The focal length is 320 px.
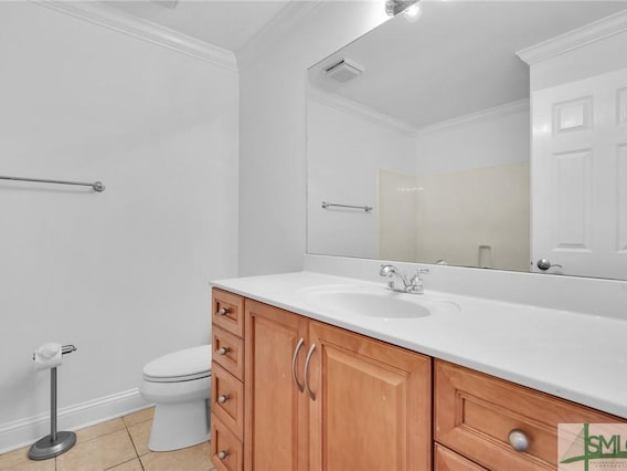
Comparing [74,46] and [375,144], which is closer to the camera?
[375,144]

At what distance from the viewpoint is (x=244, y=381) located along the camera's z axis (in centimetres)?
118

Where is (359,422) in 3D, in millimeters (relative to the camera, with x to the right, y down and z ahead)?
(109, 445, 755)

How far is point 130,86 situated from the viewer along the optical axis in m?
1.95

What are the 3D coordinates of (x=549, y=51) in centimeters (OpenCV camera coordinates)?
(71, -55, 95)

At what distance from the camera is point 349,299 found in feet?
4.16

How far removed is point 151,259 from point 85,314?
45 cm

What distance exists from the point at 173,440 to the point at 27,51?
2108 millimetres

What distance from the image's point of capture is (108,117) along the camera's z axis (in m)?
1.88

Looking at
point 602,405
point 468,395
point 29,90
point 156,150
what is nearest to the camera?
point 602,405

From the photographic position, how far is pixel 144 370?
157cm

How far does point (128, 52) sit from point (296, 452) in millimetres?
2276

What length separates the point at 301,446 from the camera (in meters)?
0.91

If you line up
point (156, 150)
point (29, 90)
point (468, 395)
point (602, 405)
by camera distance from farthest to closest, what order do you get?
point (156, 150), point (29, 90), point (468, 395), point (602, 405)

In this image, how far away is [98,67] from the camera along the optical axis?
6.05 feet

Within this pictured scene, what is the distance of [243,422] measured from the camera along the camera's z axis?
118cm

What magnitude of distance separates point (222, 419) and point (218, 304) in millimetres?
468

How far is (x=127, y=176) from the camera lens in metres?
1.95

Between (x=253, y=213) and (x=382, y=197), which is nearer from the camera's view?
(x=382, y=197)

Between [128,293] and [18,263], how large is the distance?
1.74 ft

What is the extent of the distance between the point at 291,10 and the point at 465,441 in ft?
6.92

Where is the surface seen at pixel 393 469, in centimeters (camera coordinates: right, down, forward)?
(17, 50, 68)

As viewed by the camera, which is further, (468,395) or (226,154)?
(226,154)
